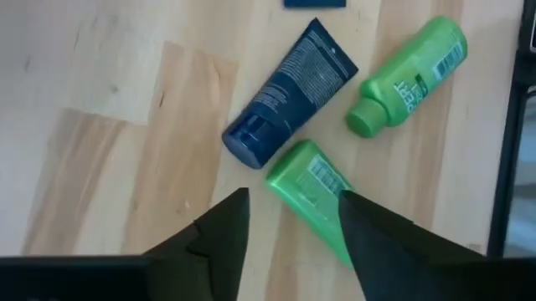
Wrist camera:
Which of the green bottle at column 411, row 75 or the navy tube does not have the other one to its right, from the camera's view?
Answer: the green bottle
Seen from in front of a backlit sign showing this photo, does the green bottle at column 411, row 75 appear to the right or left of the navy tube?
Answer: right
